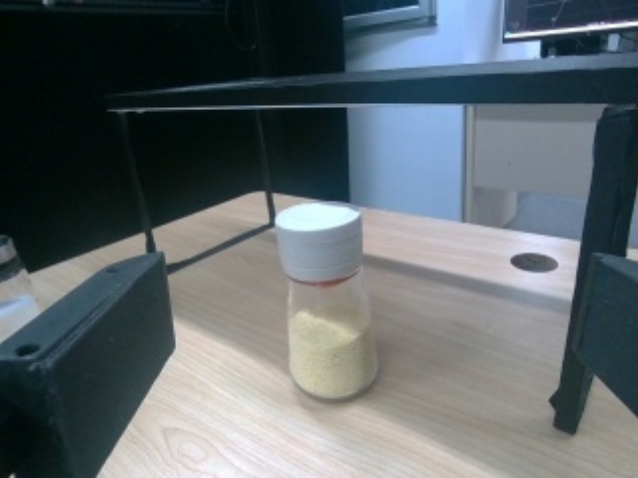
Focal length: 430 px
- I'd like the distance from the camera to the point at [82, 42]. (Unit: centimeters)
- The point at [82, 42] sits about 134.3 centimeters away.
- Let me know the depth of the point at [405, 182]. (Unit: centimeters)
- Close to 201.4 centimeters.
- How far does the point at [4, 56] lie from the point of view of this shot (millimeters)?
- The depth is 1204 millimeters.
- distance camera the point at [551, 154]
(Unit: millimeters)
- Its depth is about 1569 millimeters.
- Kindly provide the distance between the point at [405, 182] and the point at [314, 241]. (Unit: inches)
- I get 69.5 inches.
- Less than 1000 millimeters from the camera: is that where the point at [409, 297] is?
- yes
